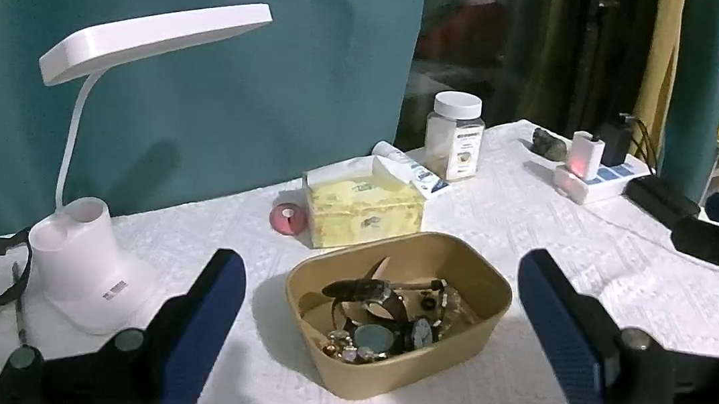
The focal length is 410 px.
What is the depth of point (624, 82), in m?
1.077
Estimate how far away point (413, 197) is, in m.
0.432
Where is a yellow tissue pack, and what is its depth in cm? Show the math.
Position in the image: (356, 202)
Opposite edges: (308, 210), (418, 190)
Size in pixels = √((418 - 308)² + (210 - 190)²) = 112 px
True size ≈ 12.1 cm
Depth = focal length · true size / size in pixels = 410 · 12.1 / 112 = 44.3 cm
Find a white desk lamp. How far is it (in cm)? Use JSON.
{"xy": [96, 283], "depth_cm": 29.4}
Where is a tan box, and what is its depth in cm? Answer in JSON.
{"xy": [419, 256], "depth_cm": 37.3}
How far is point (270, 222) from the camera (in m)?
0.453
